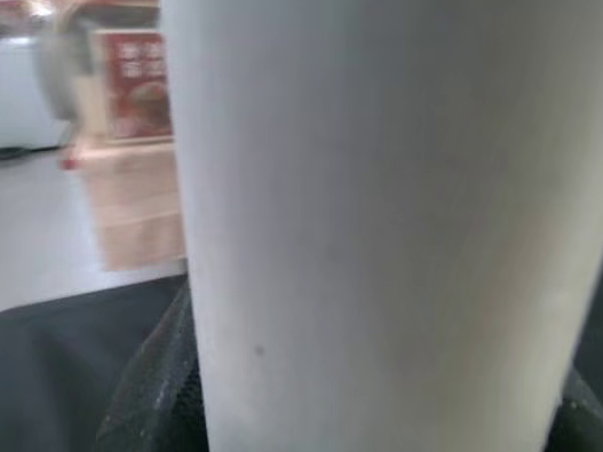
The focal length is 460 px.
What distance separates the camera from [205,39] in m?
0.04

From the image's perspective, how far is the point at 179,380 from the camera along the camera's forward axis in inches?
2.43

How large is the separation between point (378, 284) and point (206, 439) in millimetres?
36

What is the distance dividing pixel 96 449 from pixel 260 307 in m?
0.03

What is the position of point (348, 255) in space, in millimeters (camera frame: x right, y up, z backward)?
(5, -3, -48)

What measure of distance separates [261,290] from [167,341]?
2.3 centimetres

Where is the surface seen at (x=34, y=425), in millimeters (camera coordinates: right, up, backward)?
(-156, -116, -267)

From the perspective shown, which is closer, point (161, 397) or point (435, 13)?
point (435, 13)

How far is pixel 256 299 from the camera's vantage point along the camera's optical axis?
54 mm

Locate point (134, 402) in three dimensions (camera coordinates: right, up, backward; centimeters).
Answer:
(-2.2, -2.3, -6.0)

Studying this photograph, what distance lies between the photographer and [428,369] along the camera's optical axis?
53 mm

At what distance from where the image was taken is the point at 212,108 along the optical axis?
1.89 inches

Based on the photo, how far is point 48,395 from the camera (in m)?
0.29

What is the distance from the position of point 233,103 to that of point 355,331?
28 millimetres

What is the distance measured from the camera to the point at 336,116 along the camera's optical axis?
42 mm

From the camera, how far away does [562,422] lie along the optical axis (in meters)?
0.06

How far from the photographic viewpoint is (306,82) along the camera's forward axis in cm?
4.2

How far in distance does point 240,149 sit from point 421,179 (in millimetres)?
18
